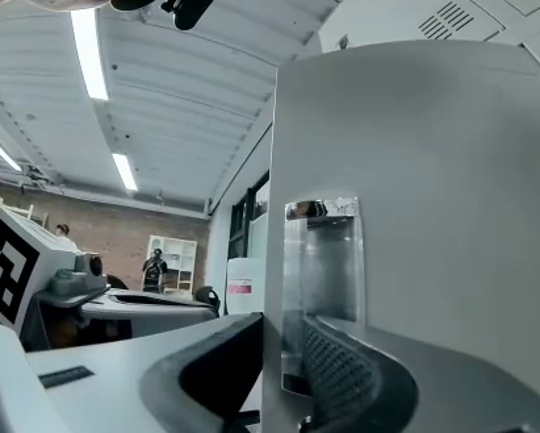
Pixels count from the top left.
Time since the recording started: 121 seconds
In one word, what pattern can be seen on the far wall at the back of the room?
Brick

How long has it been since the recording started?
121 seconds

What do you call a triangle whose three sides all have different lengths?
It is called a scalene triangle.

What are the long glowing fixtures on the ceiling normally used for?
They are used to light up the room.

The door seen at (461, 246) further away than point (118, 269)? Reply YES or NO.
NO

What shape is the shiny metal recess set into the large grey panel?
It is a tall, narrow rectangle.

